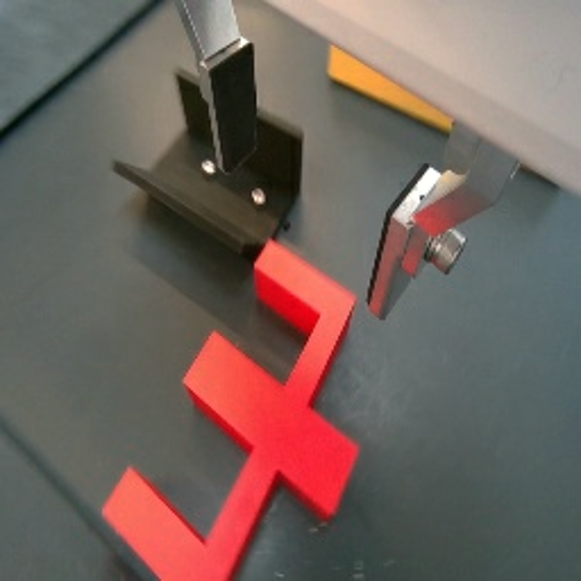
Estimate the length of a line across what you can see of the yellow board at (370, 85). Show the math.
Physical size ≈ 12.2 cm
Endpoints: (330, 60), (444, 130)
Apparent size = √((444 - 330)² + (130 - 60)²) = 134 px
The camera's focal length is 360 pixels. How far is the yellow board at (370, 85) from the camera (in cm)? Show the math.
Distance from the camera = focal length × physical size / apparent size = 360 × 12.2 / 134 = 32.8 cm
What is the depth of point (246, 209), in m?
0.289
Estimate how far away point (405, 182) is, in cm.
31.0
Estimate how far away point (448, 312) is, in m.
0.259
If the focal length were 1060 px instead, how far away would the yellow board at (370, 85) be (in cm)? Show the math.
Distance from the camera = focal length × physical size / apparent size = 1060 × 12.2 / 134 = 96.5 cm
